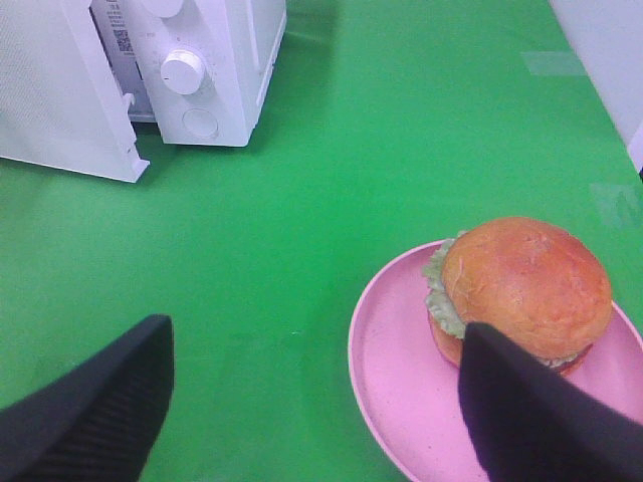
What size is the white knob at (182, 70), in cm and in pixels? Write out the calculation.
Real size ≈ 3.9 cm
Edge pixels: (173, 91), (192, 51)
Size in pixels = sqrt((192 - 173)^2 + (91 - 51)^2) = 44 px
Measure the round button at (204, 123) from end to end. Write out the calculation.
Real size ≈ 3.4 cm
Edge pixels: (183, 123), (217, 123)
Size in pixels = 217 - 183 = 34 px
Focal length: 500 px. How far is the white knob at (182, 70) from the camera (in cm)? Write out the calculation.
Depth = focal length * real size / size in pixels = 500 * 3.9 / 44 = 44.3 cm
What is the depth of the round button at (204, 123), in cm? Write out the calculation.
Depth = focal length * real size / size in pixels = 500 * 3.4 / 34 = 50.0 cm
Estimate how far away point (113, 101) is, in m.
0.445
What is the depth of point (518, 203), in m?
0.483
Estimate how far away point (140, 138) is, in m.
0.552
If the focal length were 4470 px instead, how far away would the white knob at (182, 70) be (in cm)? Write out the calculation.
Depth = focal length * real size / size in pixels = 4470 * 3.9 / 44 = 396.2 cm
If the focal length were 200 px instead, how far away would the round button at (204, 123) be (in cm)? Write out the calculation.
Depth = focal length * real size / size in pixels = 200 * 3.4 / 34 = 20.0 cm
